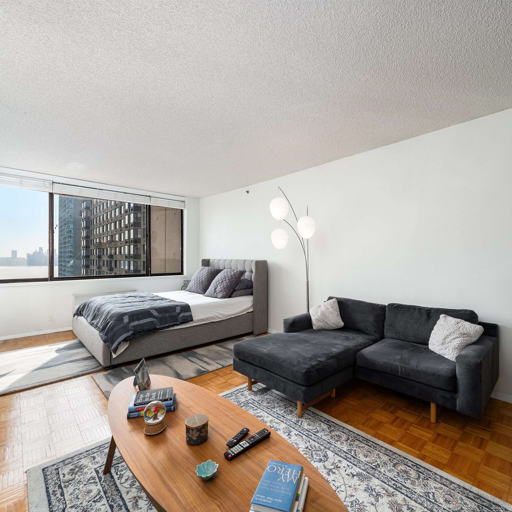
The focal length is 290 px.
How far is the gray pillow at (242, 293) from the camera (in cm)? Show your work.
Edge pixels: (230, 294), (253, 291)
Actual size ≈ 35.9 cm
Size in the image = √((253 - 230)² + (294 - 291)²) = 23 px
Distance from the camera = focal length × actual size / size in the image = 290 × 35.9 / 23 = 452.7 cm
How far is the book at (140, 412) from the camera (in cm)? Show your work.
Edge pixels: (126, 415), (174, 406)
Actual size ≈ 26.6 cm
Size in the image = √((174 - 126)² + (415 - 406)²) = 49 px
Distance from the camera = focal length × actual size / size in the image = 290 × 26.6 / 49 = 157.4 cm
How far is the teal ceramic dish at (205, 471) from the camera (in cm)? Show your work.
Edge pixels: (213, 461), (200, 478)
Actual size ≈ 8.5 cm
Size in the image = √((213 - 200)² + (478 - 461)²) = 21 px
Distance from the camera = focal length × actual size / size in the image = 290 × 8.5 / 21 = 117.4 cm
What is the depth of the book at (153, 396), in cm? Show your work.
Edge pixels: (135, 398), (173, 393)
Actual size ≈ 22.6 cm
Size in the image = √((173 - 135)² + (398 - 393)²) = 38 px
Distance from the camera = focal length × actual size / size in the image = 290 × 22.6 / 38 = 172.5 cm
